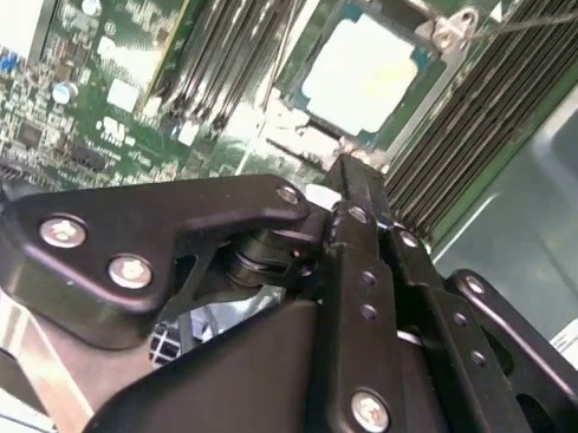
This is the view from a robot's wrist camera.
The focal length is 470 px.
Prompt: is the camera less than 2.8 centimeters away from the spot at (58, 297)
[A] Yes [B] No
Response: B

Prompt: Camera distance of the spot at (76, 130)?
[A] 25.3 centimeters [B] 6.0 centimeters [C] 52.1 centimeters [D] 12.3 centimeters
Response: A

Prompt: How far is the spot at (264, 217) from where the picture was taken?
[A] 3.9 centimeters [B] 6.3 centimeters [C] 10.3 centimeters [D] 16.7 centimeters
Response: C

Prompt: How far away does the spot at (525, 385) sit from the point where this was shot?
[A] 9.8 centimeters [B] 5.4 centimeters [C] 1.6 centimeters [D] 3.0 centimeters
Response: A

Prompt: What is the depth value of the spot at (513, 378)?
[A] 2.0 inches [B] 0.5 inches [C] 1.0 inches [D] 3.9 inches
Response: D

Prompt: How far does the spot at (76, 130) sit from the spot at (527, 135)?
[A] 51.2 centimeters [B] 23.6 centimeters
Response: B

